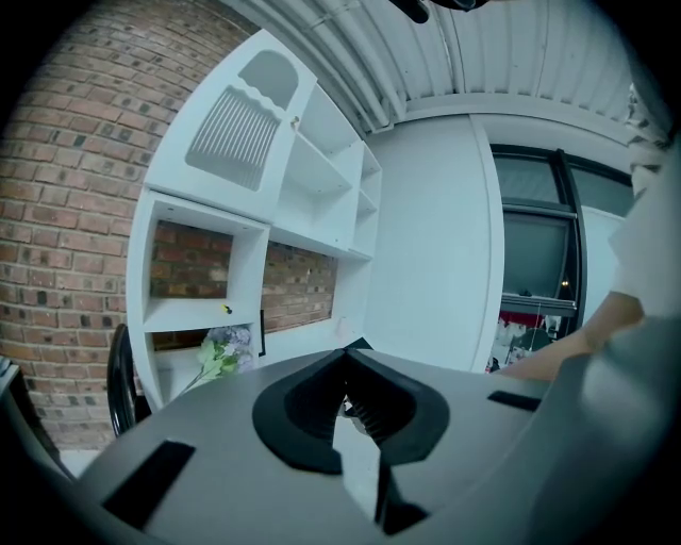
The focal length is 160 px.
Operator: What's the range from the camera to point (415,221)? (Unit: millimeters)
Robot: 1110mm.
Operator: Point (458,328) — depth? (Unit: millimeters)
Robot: 906mm.
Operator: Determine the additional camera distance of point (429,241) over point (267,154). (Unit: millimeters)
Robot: 710mm.
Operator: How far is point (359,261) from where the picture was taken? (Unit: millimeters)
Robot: 1011mm.
